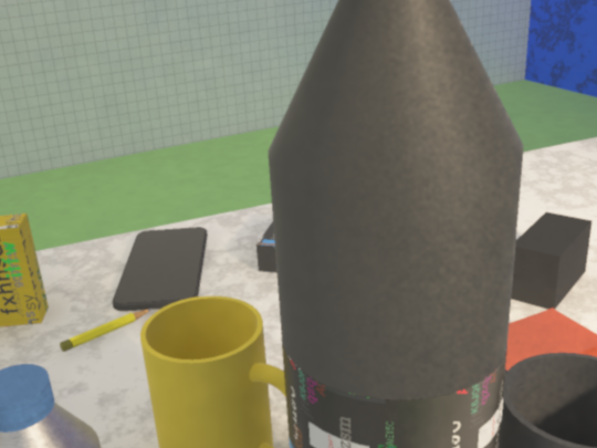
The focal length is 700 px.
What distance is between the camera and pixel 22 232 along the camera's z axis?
56.5 cm

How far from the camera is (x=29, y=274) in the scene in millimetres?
575

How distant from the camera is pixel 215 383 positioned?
36.9 centimetres

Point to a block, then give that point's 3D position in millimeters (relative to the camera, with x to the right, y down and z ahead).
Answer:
[550, 259], at (197, 28, 563)

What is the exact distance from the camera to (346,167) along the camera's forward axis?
21.5cm

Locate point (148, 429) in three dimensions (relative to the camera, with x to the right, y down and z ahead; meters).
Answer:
(-0.101, 0.139, 0.464)

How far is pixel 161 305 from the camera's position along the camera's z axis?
0.606 meters

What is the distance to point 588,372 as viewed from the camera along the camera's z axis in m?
0.369

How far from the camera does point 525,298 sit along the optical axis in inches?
23.18

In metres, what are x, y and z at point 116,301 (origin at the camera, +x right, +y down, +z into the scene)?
(-0.161, 0.069, 0.608)

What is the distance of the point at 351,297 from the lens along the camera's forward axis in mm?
230

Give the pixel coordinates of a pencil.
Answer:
[101,330]
